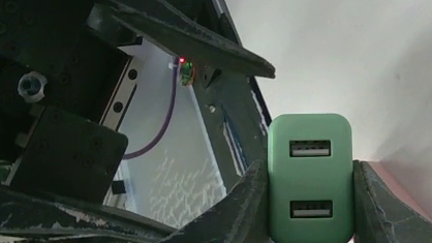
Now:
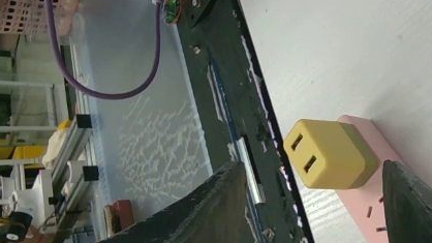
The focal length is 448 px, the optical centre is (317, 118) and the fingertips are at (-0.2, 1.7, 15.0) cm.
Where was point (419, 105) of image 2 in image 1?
[424, 143]
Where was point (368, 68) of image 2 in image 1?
[372, 111]
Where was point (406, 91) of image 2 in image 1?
[410, 130]
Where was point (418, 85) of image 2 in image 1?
[421, 122]
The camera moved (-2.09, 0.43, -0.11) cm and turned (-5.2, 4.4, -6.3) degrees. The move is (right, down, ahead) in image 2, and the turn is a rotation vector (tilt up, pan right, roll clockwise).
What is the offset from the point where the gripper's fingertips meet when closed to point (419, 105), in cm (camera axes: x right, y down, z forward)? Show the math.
In image 1: (424, 143)
Lens distortion: small
Corrected for the turn = (424, 143) rotated by (5.2, -4.4, 6.3) degrees = (387, 112)
Shift in x = 387 − 419 = -32 px
Pixels from centre = 387 − 317 = 70 px
Depth = (focal length × move right − pixels from centre × move ahead) / shift = (448 × (-2.09) − 70 × (-0.11)) / (-32) = (-936.32 − (-7.7)) / (-32) = -928.62 / (-32) = 29.0 cm
Right of the camera = (x − centre x) × depth / focal length = (419 − 317) × 29.0 / 448 = 6.6 cm
Down from the camera = (y − centre y) × depth / focal length = (105 − 118) × 29.0 / 448 = -0.8 cm
From the fingertips = (right, down, depth) − fingertips = (6.6, -0.8, 29.0) − (-0.2, 1.7, 15.0) = (6.8, -2.5, 14.0) cm
Between the fingers? no
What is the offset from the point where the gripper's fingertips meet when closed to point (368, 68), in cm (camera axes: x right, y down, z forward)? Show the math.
In image 1: (372, 111)
Lens distortion: small
Corrected for the turn = (372, 111) rotated by (5.2, -4.4, 6.3) degrees = (340, 75)
Shift in x = 340 − 368 = -28 px
Pixels from centre = 340 − 317 = 23 px
Depth = (focal length × move right − pixels from centre × move ahead) / shift = (448 × (-2.09) − 23 × (-0.11)) / (-28) = (-936.32 − (-2.53)) / (-28) = -933.79 / (-28) = 33.3 cm
Right of the camera = (x − centre x) × depth / focal length = (368 − 317) × 33.3 / 448 = 3.8 cm
Down from the camera = (y − centre y) × depth / focal length = (68 − 118) × 33.3 / 448 = -3.7 cm
From the fingertips = (right, down, depth) − fingertips = (3.8, -3.7, 33.3) − (-0.2, 1.7, 15.0) = (4.0, -5.4, 18.3) cm
Between the fingers? no
